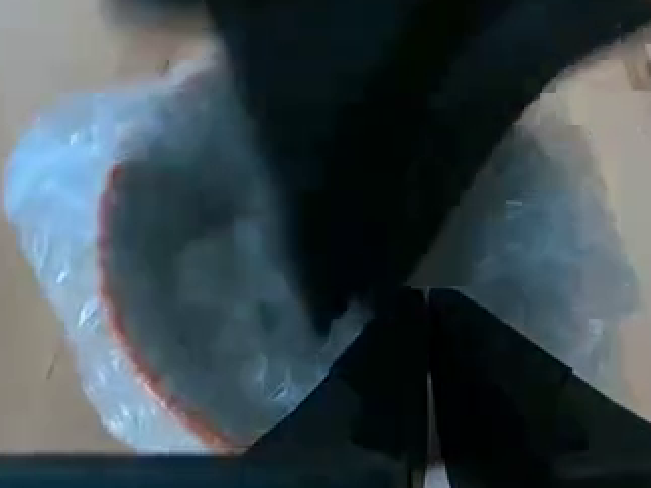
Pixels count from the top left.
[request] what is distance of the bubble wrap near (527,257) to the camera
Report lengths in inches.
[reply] 5.1
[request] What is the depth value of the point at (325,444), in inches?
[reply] 2.4
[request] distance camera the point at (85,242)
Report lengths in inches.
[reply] 5.6
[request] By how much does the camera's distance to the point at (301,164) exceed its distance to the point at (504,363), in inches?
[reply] 1.3
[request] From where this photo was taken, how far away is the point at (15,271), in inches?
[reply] 8.9
